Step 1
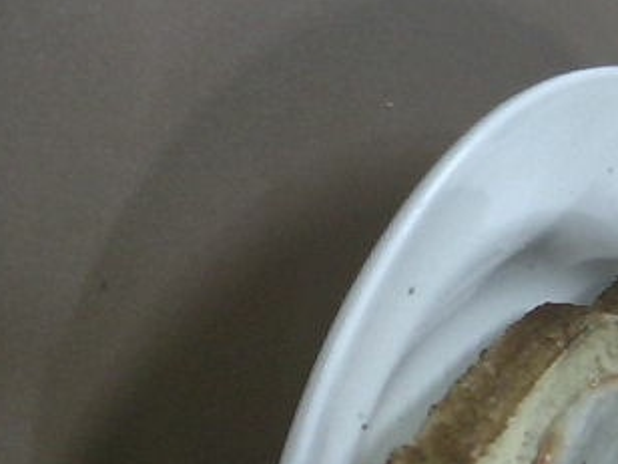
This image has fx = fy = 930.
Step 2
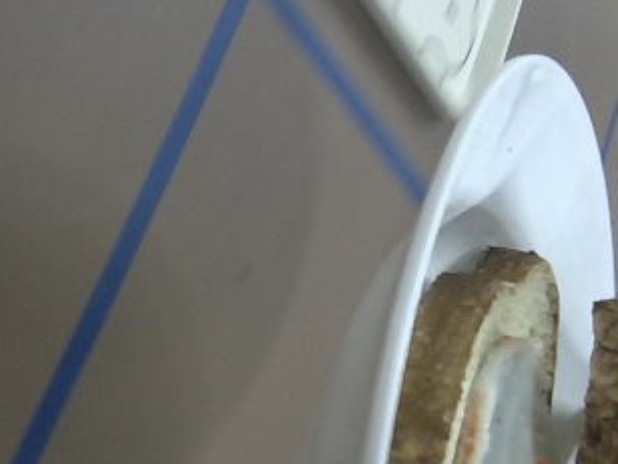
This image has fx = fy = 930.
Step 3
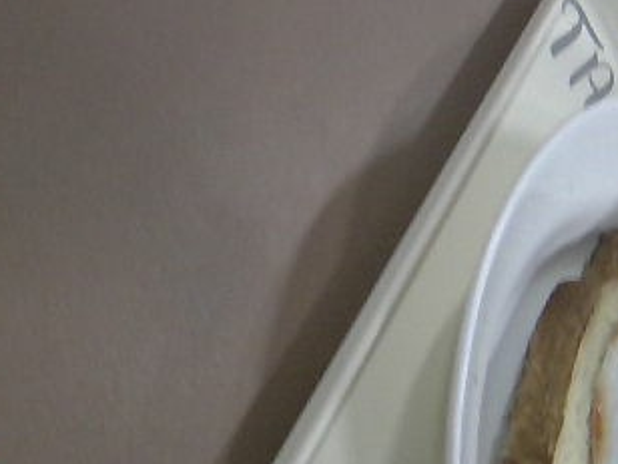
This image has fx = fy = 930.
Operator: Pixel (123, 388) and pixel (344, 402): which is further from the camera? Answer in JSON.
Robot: {"answer": "pixel (344, 402)"}
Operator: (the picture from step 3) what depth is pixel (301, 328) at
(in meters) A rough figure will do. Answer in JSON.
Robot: {"answer_m": 0.24}
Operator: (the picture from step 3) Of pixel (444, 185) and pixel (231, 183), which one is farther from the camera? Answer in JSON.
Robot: {"answer": "pixel (444, 185)"}
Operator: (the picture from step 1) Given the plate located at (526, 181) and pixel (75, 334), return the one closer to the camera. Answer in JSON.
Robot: {"answer": "pixel (75, 334)"}
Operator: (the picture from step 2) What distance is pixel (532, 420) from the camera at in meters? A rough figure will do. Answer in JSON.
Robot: {"answer_m": 0.24}
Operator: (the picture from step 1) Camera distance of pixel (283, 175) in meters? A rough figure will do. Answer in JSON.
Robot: {"answer_m": 0.18}
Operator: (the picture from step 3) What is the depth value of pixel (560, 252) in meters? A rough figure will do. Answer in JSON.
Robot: {"answer_m": 0.30}
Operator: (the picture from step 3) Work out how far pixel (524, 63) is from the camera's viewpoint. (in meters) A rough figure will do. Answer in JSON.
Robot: {"answer_m": 0.30}
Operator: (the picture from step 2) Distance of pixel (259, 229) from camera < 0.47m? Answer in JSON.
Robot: {"answer": true}
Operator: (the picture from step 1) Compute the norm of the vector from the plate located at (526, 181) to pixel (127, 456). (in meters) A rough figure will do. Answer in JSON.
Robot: {"answer_m": 0.09}
